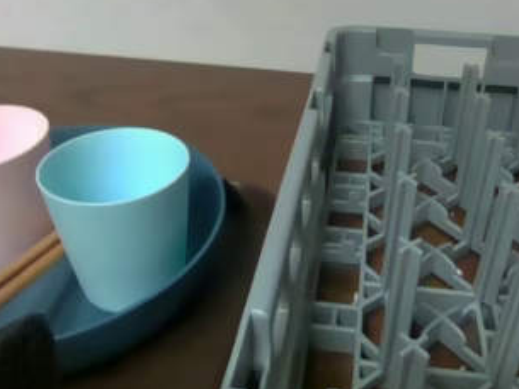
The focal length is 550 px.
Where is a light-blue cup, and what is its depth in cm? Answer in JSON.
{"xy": [114, 174], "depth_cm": 31.4}
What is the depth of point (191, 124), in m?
0.509
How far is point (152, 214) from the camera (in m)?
0.264
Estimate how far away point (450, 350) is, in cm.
28.6
